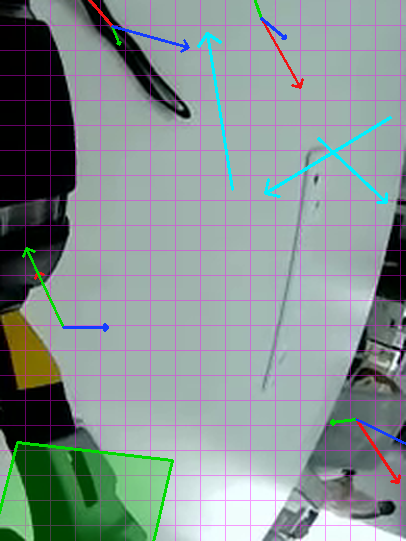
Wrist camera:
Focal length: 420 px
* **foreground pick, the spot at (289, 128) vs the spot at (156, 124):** the spot at (156, 124)
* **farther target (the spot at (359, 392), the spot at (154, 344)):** the spot at (359, 392)
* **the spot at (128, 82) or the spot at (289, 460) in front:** the spot at (128, 82)
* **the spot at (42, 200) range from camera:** 77 millimetres
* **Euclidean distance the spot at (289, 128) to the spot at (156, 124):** 165 millimetres
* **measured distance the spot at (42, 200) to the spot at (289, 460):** 959 millimetres
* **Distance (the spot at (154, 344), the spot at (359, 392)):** 1329 millimetres
